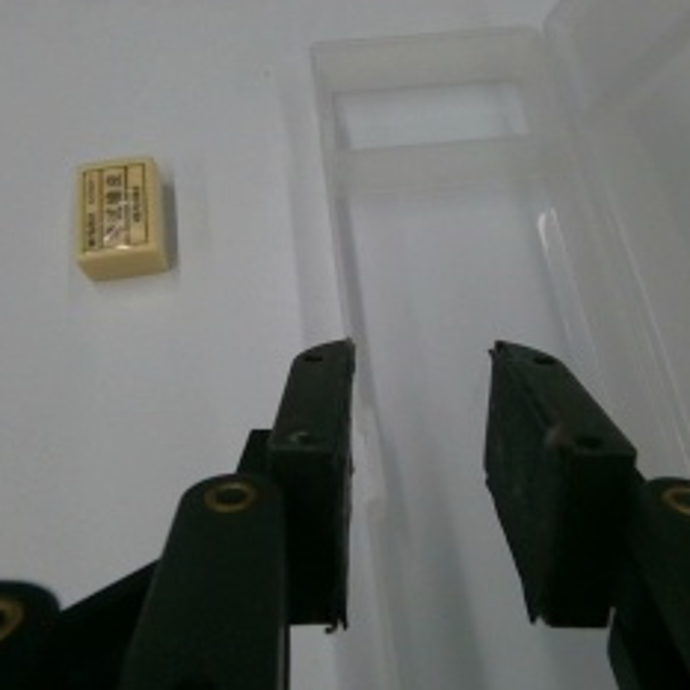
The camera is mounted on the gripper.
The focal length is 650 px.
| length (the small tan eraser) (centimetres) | 3 |
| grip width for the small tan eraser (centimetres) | 2 |
